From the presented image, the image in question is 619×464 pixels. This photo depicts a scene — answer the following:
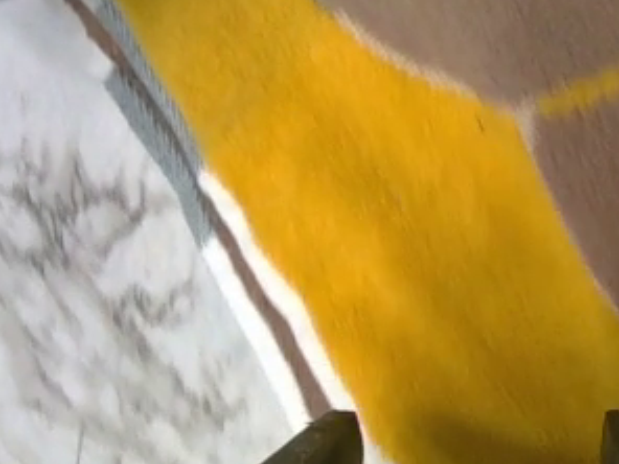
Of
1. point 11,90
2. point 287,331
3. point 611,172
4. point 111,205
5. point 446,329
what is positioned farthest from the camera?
point 11,90

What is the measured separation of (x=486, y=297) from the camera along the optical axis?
0.495 feet

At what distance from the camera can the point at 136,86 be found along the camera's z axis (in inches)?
8.76

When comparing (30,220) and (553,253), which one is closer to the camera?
(553,253)

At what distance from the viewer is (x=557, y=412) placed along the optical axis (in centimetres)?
14.4

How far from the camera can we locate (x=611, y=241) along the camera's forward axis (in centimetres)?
13.2

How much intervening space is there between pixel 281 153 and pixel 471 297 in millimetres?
50

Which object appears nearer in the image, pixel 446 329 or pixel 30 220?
pixel 446 329

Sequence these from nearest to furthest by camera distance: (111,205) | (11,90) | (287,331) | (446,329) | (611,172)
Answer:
(611,172), (446,329), (287,331), (111,205), (11,90)

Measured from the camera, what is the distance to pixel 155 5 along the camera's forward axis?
208 mm

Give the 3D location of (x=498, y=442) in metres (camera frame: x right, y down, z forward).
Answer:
(0.032, 0.036, 0.150)

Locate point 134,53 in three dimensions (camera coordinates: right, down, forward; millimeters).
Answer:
(-36, -38, 216)

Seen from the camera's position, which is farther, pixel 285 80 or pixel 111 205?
pixel 111 205

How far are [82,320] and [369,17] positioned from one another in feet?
0.45

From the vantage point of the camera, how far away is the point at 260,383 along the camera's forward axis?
0.22 m

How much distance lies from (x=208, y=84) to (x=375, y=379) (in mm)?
71

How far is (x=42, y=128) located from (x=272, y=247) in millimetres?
111

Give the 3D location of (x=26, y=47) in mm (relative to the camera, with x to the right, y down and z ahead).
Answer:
(-73, -48, 271)

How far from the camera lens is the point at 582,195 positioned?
0.442 ft

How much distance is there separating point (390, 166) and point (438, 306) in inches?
1.04

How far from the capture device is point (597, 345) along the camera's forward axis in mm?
137

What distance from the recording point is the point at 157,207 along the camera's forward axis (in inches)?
9.34

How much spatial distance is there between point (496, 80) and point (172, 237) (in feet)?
0.37
